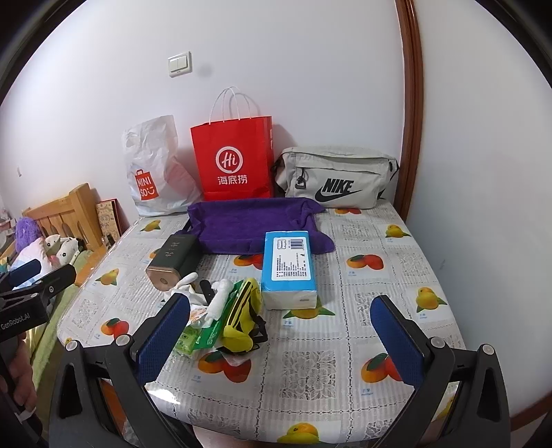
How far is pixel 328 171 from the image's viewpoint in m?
0.589

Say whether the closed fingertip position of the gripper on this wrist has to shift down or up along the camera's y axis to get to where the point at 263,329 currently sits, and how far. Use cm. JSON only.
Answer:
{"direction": "down", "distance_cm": 10.9}

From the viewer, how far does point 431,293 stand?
0.345m

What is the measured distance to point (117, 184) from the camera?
76.4 cm

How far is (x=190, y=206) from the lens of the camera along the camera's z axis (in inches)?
24.13

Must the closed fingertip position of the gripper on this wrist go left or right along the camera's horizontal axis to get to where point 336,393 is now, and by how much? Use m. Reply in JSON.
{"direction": "right", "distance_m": 0.076}

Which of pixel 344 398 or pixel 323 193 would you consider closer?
pixel 344 398

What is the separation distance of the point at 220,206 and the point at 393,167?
625 mm

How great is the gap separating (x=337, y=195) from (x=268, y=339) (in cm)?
45.9

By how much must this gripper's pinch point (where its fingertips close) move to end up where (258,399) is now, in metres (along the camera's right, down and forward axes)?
(-0.032, 0.188, 0.095)

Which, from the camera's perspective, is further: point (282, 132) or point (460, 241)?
point (282, 132)

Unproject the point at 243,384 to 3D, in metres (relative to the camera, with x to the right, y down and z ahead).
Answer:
(-0.053, 0.212, 0.243)

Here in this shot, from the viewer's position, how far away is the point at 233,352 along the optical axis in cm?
28.0

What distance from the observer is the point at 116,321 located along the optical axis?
31.1cm

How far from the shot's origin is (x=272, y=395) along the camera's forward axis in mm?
230

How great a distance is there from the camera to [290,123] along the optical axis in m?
0.646

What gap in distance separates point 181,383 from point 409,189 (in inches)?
34.79

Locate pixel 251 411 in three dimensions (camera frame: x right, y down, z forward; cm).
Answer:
(-3.9, 23.7, 20.8)

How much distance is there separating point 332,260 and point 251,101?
56.2 centimetres

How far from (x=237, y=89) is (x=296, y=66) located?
0.209 meters

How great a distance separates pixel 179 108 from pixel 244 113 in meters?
0.246

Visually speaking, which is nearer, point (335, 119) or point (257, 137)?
point (257, 137)

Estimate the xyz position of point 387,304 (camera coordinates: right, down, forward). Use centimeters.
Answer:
(5.2, 3.4, 9.1)

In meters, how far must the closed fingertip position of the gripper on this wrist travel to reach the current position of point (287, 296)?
0.212

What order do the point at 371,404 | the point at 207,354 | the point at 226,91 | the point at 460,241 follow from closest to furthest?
the point at 371,404
the point at 207,354
the point at 460,241
the point at 226,91

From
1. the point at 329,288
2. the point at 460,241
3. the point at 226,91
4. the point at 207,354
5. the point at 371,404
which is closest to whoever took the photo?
the point at 371,404

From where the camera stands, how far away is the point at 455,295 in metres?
0.432
